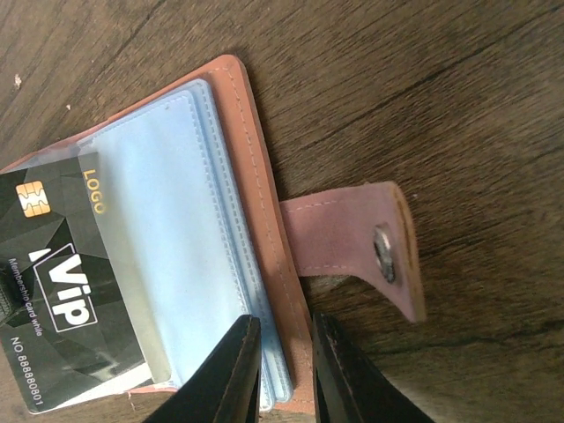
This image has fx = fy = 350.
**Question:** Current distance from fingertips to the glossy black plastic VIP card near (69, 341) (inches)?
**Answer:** approx. 3.4 inches

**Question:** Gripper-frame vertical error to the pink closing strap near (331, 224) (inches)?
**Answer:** up 1.2 inches

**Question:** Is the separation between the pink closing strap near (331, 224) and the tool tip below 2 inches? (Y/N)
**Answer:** Y

